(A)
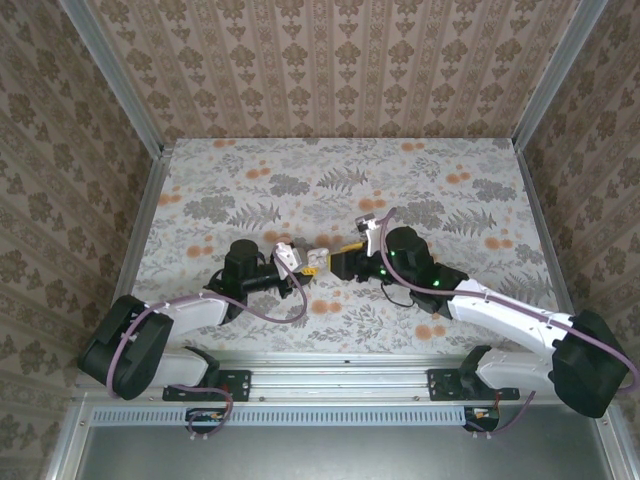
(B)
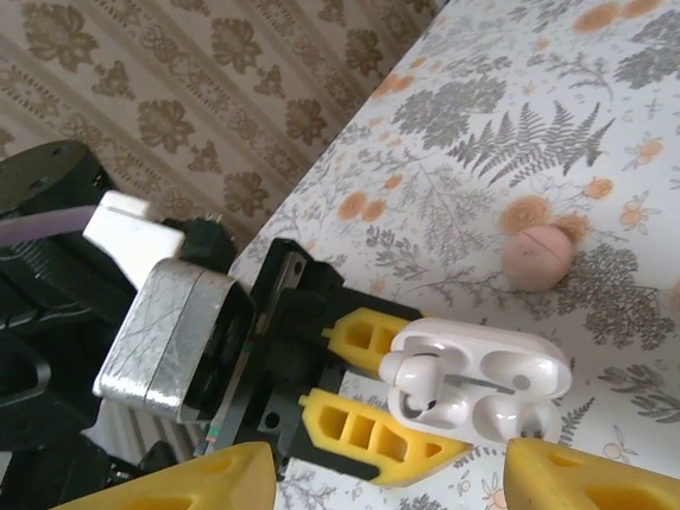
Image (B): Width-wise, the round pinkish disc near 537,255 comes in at 0.05 m.
